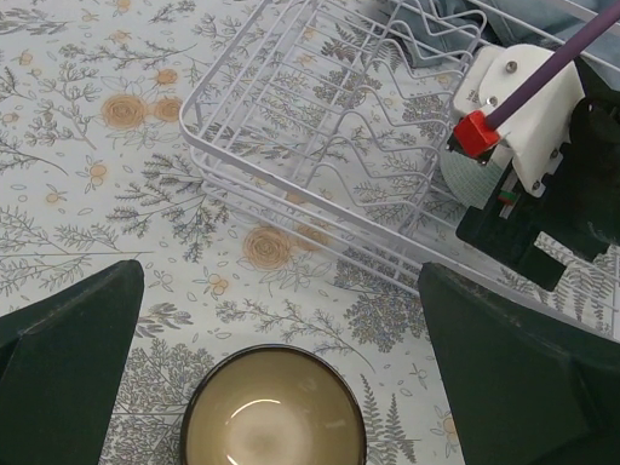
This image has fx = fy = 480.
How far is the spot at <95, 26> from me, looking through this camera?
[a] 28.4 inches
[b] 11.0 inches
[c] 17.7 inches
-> [c] 17.7 inches
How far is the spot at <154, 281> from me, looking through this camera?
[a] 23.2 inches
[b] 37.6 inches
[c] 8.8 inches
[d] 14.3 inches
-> [d] 14.3 inches
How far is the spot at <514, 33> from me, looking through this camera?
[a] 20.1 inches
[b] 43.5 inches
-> [a] 20.1 inches
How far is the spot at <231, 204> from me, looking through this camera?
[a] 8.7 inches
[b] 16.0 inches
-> [b] 16.0 inches
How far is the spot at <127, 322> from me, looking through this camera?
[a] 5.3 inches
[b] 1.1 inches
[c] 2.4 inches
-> [a] 5.3 inches
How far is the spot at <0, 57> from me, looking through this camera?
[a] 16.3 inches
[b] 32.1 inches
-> [a] 16.3 inches
